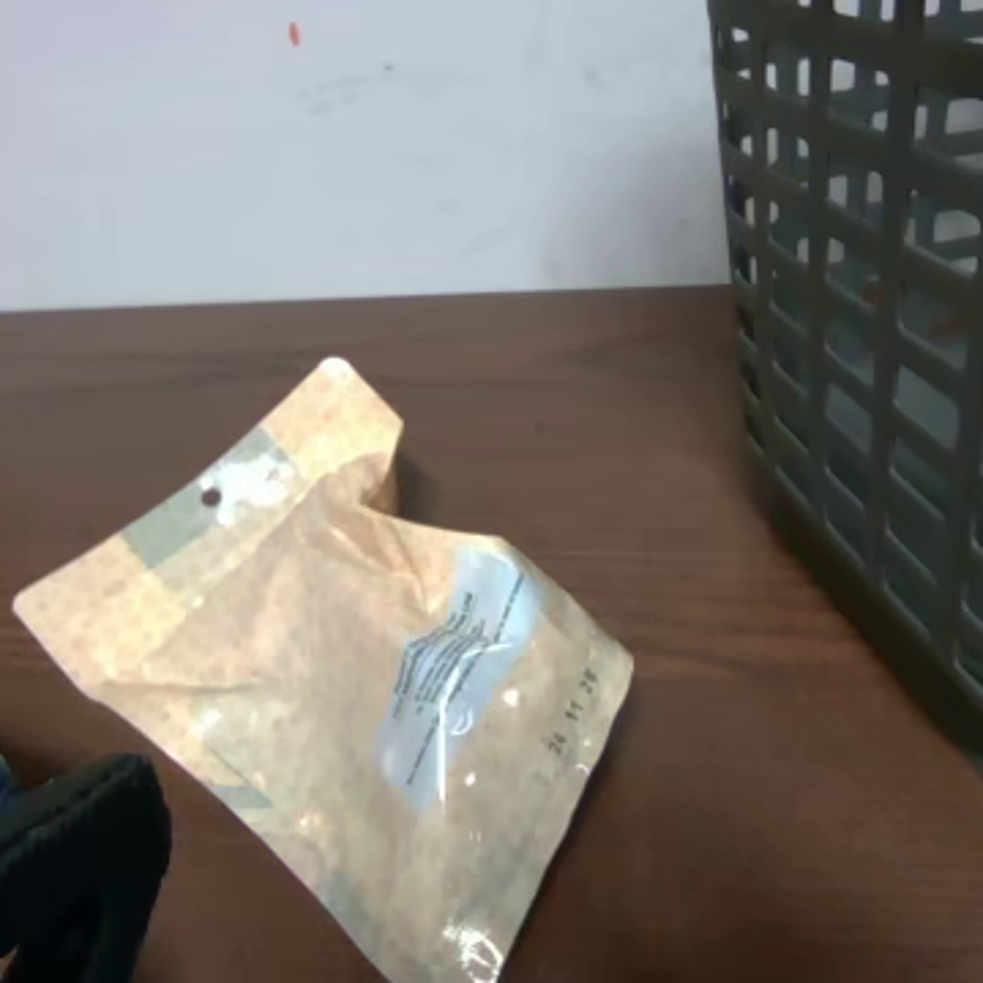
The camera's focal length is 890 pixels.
* **forward TCP travel left to the beige pouch:** 158 millimetres
* **side shift to align with the beige pouch:** 77 millimetres to the left
